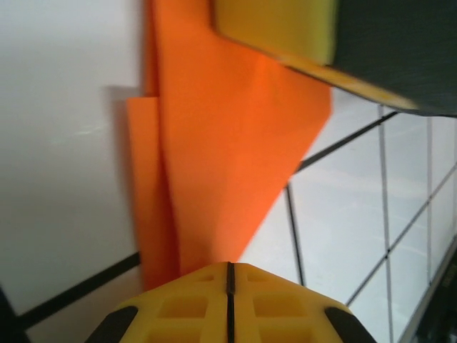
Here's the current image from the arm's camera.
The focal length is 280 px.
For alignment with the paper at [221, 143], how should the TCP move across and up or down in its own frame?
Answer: 0.3 centimeters left; 3.9 centimeters up
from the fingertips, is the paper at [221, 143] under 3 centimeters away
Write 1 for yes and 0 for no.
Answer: 0
